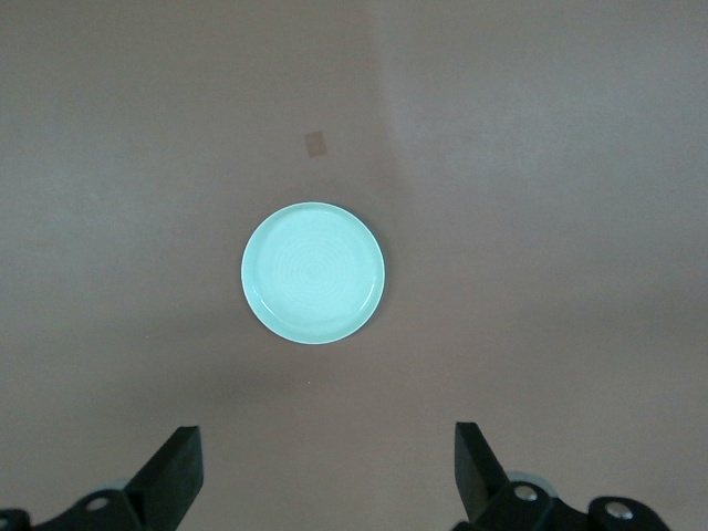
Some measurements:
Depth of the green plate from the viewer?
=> 56.7 cm
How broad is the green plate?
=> 18.9 cm
